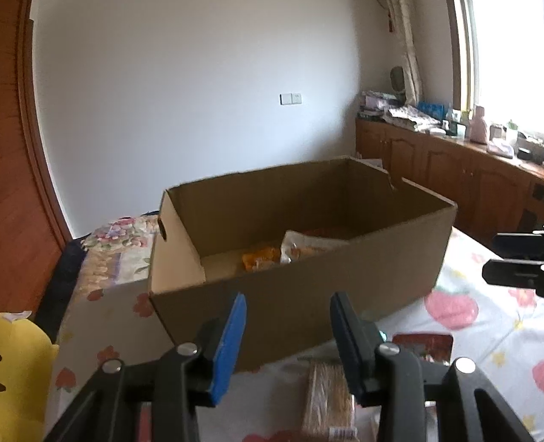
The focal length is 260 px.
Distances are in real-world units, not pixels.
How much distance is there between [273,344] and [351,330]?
0.157m

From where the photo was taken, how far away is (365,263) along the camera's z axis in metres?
0.210

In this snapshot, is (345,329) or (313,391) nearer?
(345,329)

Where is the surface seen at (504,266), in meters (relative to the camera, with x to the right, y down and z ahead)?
(0.155, 0.029, 0.122)

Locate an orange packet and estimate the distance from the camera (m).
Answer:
(259, 258), 0.374 m

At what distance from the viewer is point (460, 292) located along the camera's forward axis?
277mm

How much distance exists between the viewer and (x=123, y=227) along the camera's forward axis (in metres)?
1.054

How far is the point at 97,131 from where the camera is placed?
1.506 m

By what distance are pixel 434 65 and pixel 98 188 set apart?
274.5 centimetres

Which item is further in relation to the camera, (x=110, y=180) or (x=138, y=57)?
(x=110, y=180)

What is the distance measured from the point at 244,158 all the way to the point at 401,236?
1.863 metres

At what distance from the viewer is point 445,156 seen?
1.316m

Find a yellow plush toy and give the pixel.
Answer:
(6, 392)

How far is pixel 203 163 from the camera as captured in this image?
6.215 feet

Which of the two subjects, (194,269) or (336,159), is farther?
(336,159)

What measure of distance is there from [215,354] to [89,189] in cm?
212.9

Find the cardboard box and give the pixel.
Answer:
[304, 256]

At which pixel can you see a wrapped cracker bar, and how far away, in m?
[330,405], 0.169 m

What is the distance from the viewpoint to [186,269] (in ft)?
0.959

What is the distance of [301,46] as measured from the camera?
5.558ft

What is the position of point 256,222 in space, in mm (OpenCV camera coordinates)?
(-25, 2, 425)
